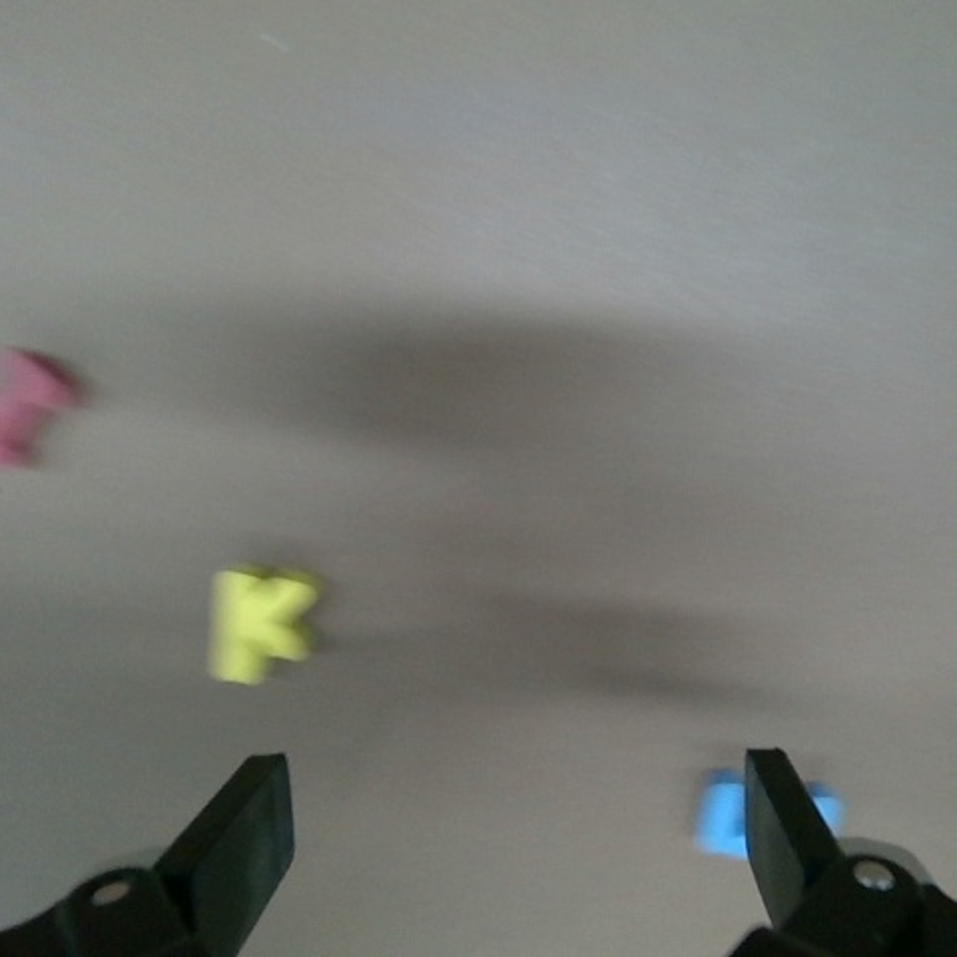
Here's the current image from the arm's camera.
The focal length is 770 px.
Compute the distance between the fingertips and the small red letter at (12, 409). Reply in plain English. From the fingertips, the distance to the small red letter at (12, 409) comes to 170 millimetres.
Should the TCP slide left or right to align with the blue letter at (726, 816)? Reply in plain English. Relative to the gripper, the blue letter at (726, 816) is on the right.
Along the approach direction, how far is the blue letter at (726, 816) past the fingertips? Reply in plain English. Depth-wise, along the approach, the blue letter at (726, 816) lies in front of the fingers by 60 millimetres.
Wrist camera view: which way, up or down, to aim the gripper at the blue letter at (726, 816)? Reply in plain English. To be aimed dead at the blue letter at (726, 816), I should move in my camera view down.
